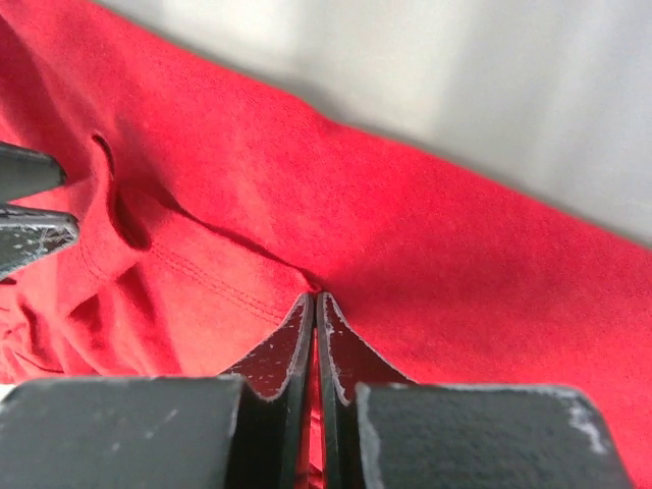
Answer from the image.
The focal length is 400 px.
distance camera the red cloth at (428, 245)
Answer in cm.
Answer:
12.0
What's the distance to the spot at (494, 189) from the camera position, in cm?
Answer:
11.0
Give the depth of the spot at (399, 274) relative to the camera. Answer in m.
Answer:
0.129
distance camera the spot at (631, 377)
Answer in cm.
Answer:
11.3
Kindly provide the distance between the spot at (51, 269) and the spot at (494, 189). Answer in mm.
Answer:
206
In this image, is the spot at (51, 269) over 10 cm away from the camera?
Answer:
yep
